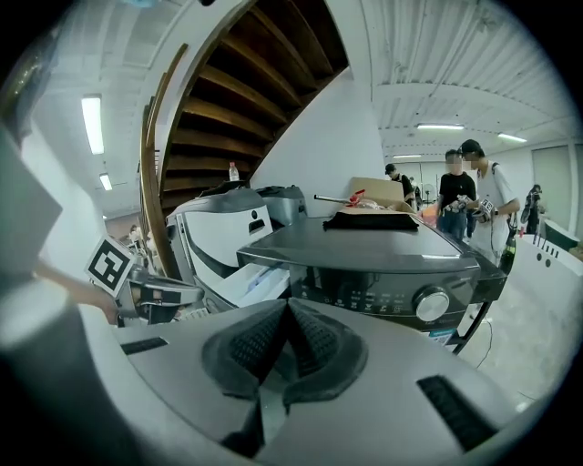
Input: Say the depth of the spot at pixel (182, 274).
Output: 80.4 centimetres
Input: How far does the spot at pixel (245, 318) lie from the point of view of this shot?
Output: 7.6 centimetres
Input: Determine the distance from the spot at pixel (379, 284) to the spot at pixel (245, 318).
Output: 22.4 centimetres
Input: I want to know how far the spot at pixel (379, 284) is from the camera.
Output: 20.4 centimetres
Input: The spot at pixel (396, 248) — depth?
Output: 26.1 centimetres
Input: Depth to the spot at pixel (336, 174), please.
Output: 149.7 centimetres
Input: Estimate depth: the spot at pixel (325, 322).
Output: 7.3 centimetres
